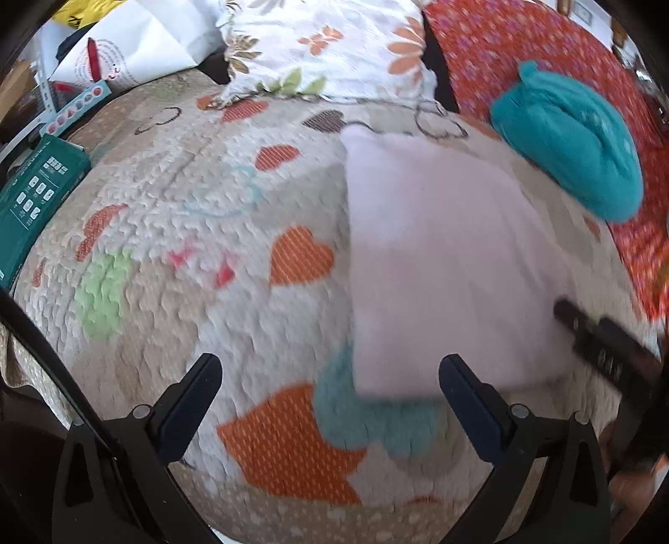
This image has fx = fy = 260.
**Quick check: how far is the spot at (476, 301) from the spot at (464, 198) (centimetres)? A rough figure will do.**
9cm

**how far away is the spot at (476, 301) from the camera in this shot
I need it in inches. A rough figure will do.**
6in

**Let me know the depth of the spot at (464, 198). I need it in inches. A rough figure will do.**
7in

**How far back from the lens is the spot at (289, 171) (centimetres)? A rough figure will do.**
27cm

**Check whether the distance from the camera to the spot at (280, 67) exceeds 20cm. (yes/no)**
yes

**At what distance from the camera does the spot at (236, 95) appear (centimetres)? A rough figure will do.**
36cm

